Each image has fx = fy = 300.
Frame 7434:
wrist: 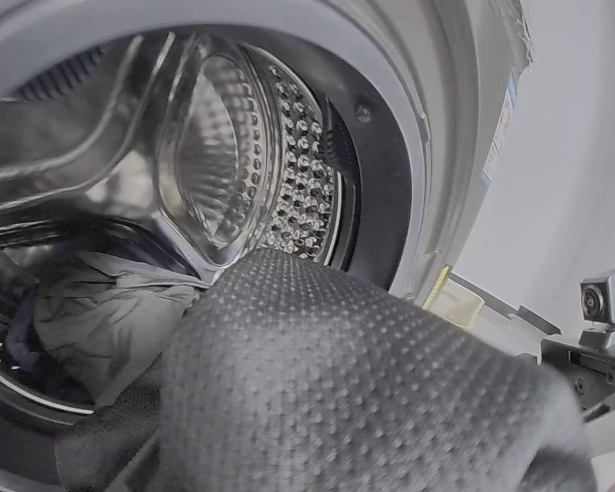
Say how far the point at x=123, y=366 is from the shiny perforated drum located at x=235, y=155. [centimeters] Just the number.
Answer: 34.5
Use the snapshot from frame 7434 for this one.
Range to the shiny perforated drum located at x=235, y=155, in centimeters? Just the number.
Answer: 44.3
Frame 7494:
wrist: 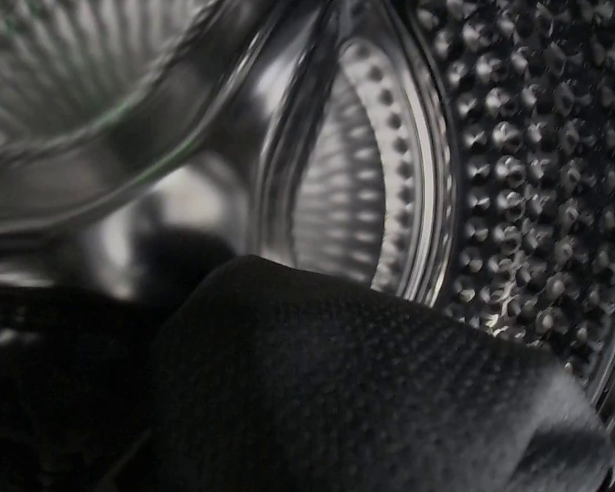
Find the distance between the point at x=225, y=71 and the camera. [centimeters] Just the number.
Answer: 13.6
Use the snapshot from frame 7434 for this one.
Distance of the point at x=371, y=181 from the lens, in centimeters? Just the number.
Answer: 20.8
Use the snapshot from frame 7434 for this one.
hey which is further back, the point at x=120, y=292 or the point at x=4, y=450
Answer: point at x=120, y=292
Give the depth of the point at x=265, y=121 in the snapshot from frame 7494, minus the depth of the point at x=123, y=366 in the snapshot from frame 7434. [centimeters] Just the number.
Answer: -5.7
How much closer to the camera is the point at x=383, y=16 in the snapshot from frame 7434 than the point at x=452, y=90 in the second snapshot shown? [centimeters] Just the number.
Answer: 11.4
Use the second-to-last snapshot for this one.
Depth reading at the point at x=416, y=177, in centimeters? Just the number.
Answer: 18.0
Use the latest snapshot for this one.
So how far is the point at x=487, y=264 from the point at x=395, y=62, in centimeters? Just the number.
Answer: 19.1
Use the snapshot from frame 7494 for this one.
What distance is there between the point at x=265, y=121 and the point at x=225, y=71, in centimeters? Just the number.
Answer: 3.4
